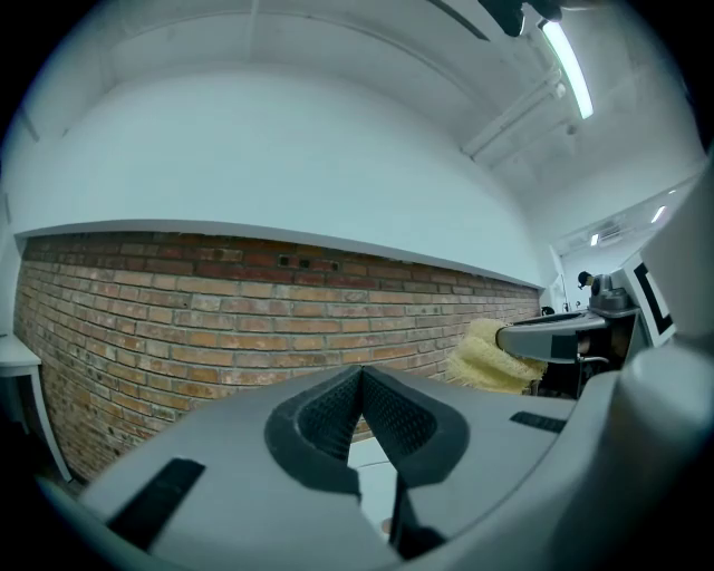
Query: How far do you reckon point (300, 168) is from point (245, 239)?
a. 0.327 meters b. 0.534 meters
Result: a
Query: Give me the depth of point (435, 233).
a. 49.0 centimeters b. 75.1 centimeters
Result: b
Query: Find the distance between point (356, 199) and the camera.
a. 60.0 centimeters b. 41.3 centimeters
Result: a
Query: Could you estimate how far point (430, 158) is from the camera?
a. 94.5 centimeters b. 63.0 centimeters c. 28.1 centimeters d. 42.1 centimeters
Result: a
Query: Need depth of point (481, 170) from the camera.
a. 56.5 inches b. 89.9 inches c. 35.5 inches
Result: a
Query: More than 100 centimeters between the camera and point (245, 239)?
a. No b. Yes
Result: a
